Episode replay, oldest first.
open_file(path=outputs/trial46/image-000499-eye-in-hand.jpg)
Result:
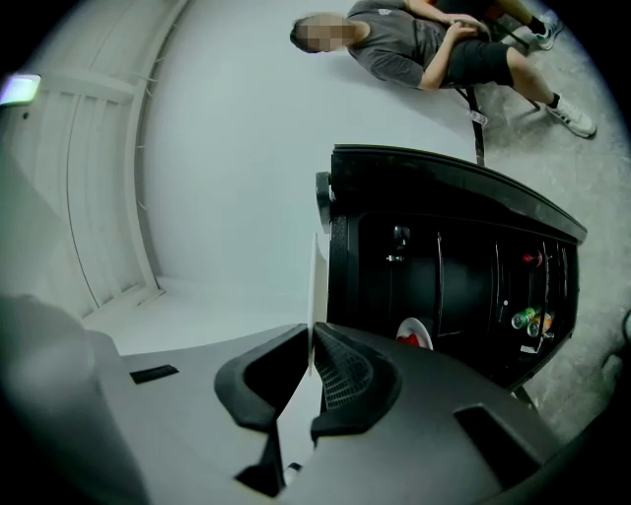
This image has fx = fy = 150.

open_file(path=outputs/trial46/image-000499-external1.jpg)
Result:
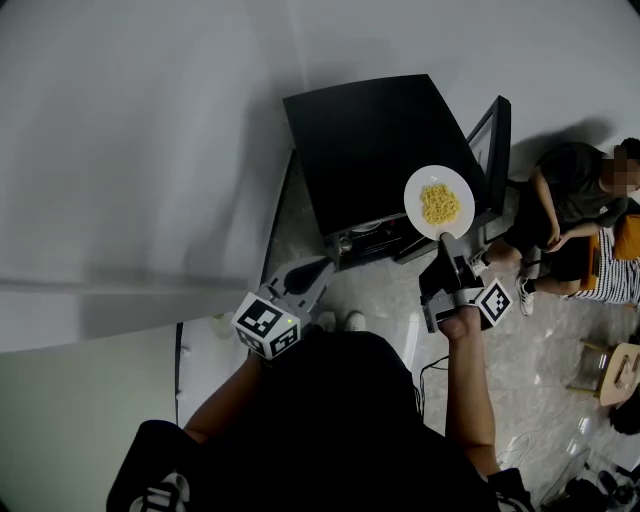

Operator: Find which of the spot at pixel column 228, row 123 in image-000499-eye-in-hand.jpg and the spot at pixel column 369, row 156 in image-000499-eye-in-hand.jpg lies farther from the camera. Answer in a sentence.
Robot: In terms of distance to the camera, between the spot at pixel column 228, row 123 in image-000499-eye-in-hand.jpg and the spot at pixel column 369, row 156 in image-000499-eye-in-hand.jpg the larger belongs to the spot at pixel column 228, row 123 in image-000499-eye-in-hand.jpg.
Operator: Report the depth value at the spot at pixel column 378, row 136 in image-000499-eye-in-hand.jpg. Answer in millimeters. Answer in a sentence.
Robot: The spot at pixel column 378, row 136 in image-000499-eye-in-hand.jpg lies at roughly 601 mm from the camera.
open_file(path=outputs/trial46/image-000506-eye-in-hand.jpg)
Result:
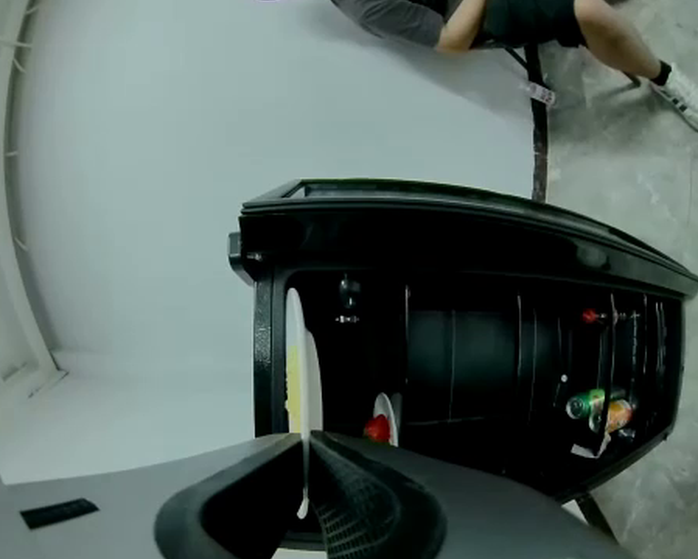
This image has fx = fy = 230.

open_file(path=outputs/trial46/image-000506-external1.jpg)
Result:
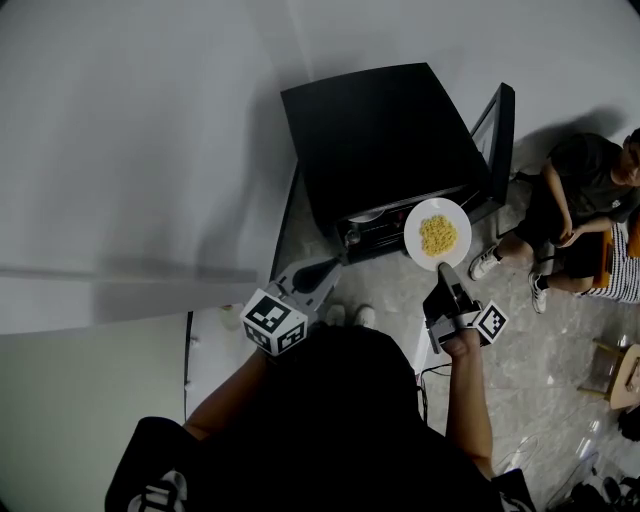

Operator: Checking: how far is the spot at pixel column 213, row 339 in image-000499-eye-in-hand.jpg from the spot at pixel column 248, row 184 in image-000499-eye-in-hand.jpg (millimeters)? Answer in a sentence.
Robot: The straight-line distance between the spot at pixel column 213, row 339 in image-000499-eye-in-hand.jpg and the spot at pixel column 248, row 184 in image-000499-eye-in-hand.jpg is 936 mm.
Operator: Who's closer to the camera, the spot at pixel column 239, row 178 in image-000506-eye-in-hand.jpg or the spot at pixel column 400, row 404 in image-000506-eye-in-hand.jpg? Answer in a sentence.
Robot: Weighing the spot at pixel column 239, row 178 in image-000506-eye-in-hand.jpg against the spot at pixel column 400, row 404 in image-000506-eye-in-hand.jpg for camera distance, the nearer is the spot at pixel column 400, row 404 in image-000506-eye-in-hand.jpg.
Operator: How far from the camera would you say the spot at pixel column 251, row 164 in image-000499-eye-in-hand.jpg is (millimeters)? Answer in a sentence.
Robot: The estimated depth of the spot at pixel column 251, row 164 in image-000499-eye-in-hand.jpg from the camera is 711 mm.
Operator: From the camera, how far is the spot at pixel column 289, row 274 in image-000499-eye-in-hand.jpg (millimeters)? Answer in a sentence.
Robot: As far as I can tell, the spot at pixel column 289, row 274 in image-000499-eye-in-hand.jpg is 876 mm from the camera.
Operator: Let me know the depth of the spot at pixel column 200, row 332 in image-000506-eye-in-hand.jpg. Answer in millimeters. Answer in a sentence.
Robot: The camera sees the spot at pixel column 200, row 332 in image-000506-eye-in-hand.jpg at a depth of 858 mm.
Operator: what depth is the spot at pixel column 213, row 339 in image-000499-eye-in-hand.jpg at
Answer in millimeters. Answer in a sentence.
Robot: The scene depth at the spot at pixel column 213, row 339 in image-000499-eye-in-hand.jpg is 717 mm.
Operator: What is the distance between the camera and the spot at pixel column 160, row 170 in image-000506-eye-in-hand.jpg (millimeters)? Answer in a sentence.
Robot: The camera sees the spot at pixel column 160, row 170 in image-000506-eye-in-hand.jpg at a depth of 693 mm.
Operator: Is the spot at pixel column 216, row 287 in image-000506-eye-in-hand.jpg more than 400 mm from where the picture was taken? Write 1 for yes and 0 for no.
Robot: 1
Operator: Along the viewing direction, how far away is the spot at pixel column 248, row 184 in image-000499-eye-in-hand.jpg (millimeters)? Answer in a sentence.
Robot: The scene depth at the spot at pixel column 248, row 184 in image-000499-eye-in-hand.jpg is 747 mm.
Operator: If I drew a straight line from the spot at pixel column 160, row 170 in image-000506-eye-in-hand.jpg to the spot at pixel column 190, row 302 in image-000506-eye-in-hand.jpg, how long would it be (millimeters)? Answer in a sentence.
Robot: The vector from the spot at pixel column 160, row 170 in image-000506-eye-in-hand.jpg to the spot at pixel column 190, row 302 in image-000506-eye-in-hand.jpg has a length of 535 mm.
